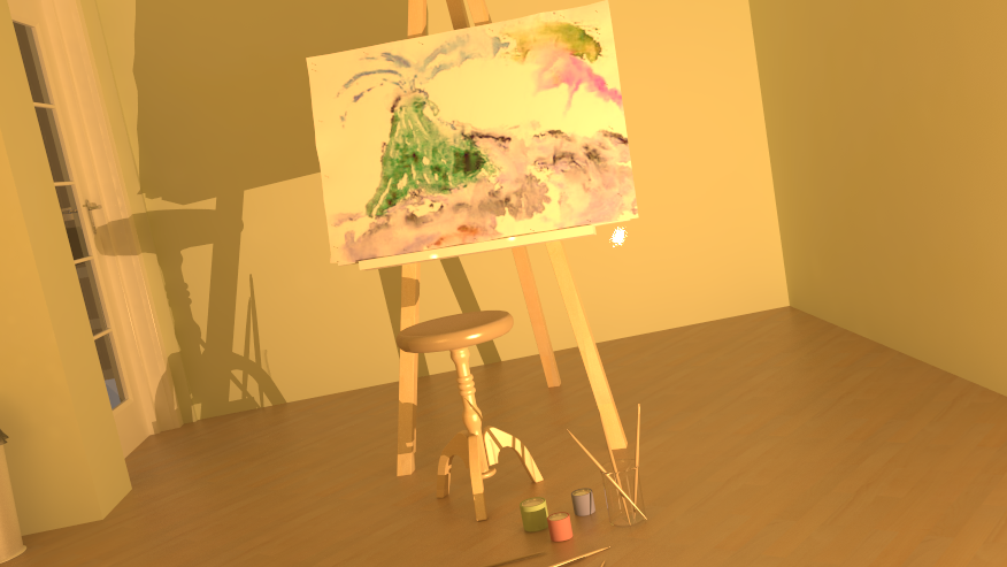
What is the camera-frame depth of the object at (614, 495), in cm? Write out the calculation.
Edges: (621, 462), (633, 525)
True span parallel to the image plane ≈ 17.2 cm
Apparent span = √((633 − 621)² + (525 − 462)²) = 64 px
Focal length ≈ 1020 px
Distance = focal length × true span ÷ apparent span = 1020 × 17.2 ÷ 64 = 274.1 cm
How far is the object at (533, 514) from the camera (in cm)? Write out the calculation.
Edges: (533, 497), (533, 532)
True span parallel to the image plane ≈ 9.5 cm
Apparent span = 532 − 497 = 35 px
Distance = focal length × true span ÷ apparent span = 1020 × 9.5 ÷ 35 = 276.9 cm
